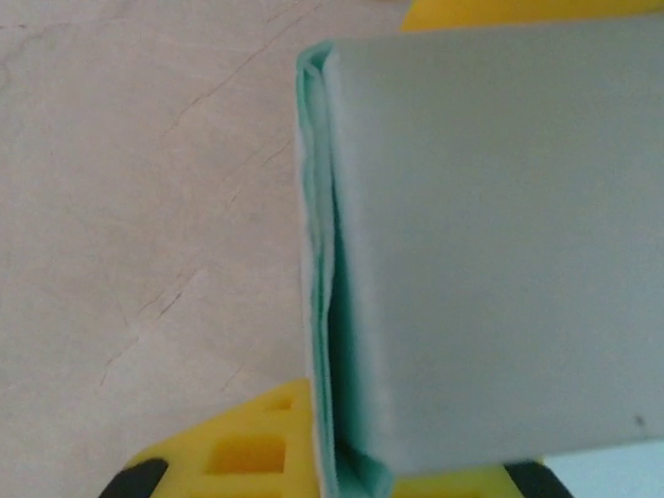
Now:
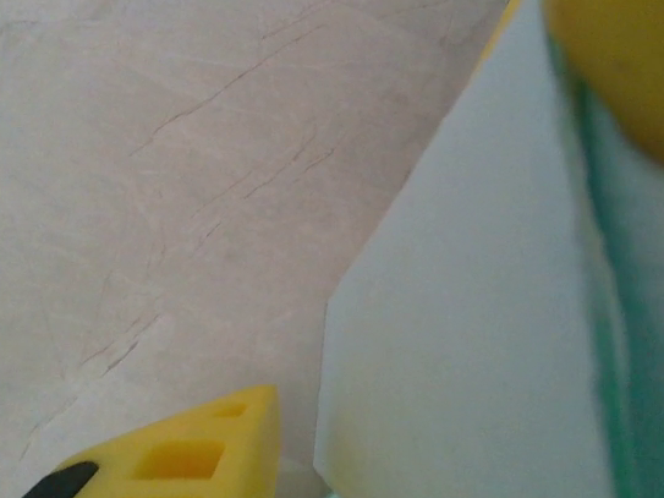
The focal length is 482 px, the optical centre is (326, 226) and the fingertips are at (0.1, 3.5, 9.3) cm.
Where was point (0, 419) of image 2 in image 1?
[81, 356]
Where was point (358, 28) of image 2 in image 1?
[354, 6]
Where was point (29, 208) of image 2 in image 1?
[83, 188]
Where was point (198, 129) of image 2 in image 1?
[217, 109]
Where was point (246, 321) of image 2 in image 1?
[269, 270]
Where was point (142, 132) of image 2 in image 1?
[169, 116]
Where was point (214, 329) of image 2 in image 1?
[243, 278]
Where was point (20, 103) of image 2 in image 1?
[64, 98]
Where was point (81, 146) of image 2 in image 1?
[119, 131]
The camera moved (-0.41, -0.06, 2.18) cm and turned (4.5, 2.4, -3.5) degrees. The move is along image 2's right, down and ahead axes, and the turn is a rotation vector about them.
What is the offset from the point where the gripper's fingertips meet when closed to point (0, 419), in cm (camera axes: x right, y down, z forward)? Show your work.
Match in image 1: (81, 356)
Lens distortion: small
Without the rotation = (81, 356) rotated by (-4.5, -2.4, 3.5) degrees = (40, 384)
Parallax in x = 40 − 0 = 40 px
Pixels from centre = 40 − 326 = -286 px
Depth = (focal length × move right − pixels from centre × move ahead) ÷ parallax = (482 × (-0.41) − (-286) × 2.18) ÷ 40 = (-197.62 − (-623.48)) ÷ 40 = 425.86 ÷ 40 = 10.6 cm
Right of the camera = (x − centre x) × depth ÷ focal length = (0 − 326) × 10.6 ÷ 482 = -7.2 cm
Down from the camera = (y − centre y) × depth ÷ focal length = (419 − 226) × 10.6 ÷ 482 = 4.2 cm
Offset = (right, down, depth) − fingertips = (-7.2, 4.2, 10.6) − (0.1, 3.5, 9.3) = (-7.3, 0.7, 1.3) cm
Would closing now pinch that exact spot? no
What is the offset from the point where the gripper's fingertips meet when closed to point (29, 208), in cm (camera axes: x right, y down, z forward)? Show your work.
Match in image 1: (83, 188)
Lens distortion: small
Without the rotation = (83, 188) rotated by (-4.5, -2.4, 3.5) degrees = (60, 210)
Parallax in x = 60 − 29 = 31 px
Pixels from centre = 60 − 326 = -266 px
Depth = (focal length × move right − pixels from centre × move ahead) ÷ parallax = (482 × (-0.41) − (-266) × 2.18) ÷ 31 = (-197.62 − (-579.88)) ÷ 31 = 382.26 ÷ 31 = 12.3 cm
Right of the camera = (x − centre x) × depth ÷ focal length = (29 − 326) × 12.3 ÷ 482 = -7.6 cm
Down from the camera = (y − centre y) × depth ÷ focal length = (208 − 226) × 12.3 ÷ 482 = -0.5 cm
Offset = (right, down, depth) − fingertips = (-7.6, -0.5, 12.3) − (0.1, 3.5, 9.3) = (-7.7, -4.0, 3.0) cm
Would closing now pinch that exact spot? no
